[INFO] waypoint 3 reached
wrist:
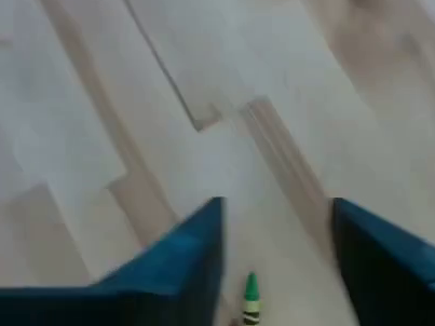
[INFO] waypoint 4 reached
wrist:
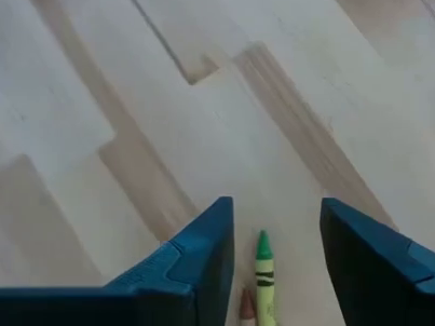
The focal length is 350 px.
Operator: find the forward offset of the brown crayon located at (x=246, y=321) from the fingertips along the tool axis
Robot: That'd be 3.1 cm.
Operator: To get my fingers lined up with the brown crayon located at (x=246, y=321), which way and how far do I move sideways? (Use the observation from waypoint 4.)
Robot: 1.4 cm to the left or so.
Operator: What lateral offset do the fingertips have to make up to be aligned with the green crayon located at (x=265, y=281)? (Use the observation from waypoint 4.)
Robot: Approximately 0.5 cm to the left.
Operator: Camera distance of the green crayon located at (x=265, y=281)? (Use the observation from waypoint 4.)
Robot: 16.3 cm from the camera.
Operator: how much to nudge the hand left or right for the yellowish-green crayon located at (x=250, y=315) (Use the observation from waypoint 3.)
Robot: It's 1.2 cm to the left.
